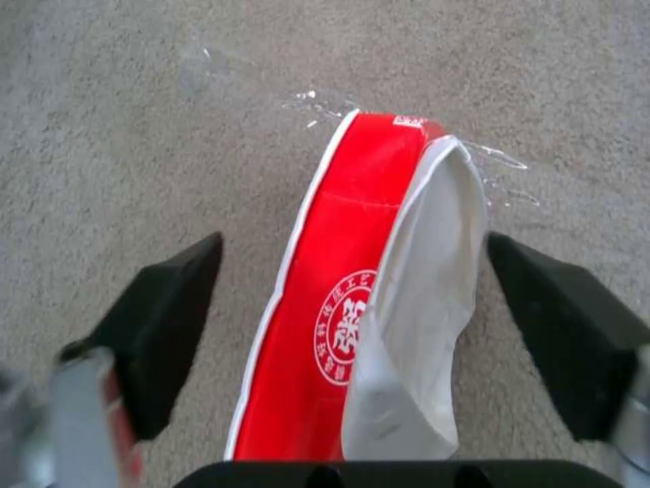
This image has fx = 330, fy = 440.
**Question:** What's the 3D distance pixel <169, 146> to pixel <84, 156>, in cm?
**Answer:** 5.8 cm

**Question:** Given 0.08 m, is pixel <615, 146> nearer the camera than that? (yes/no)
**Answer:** No

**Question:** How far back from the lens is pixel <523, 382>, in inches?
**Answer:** 5.9 in

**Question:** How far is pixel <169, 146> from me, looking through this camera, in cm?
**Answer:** 21.2 cm

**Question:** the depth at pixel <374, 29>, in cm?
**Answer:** 21.7 cm

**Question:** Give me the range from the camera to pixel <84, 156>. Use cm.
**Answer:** 21.6 cm

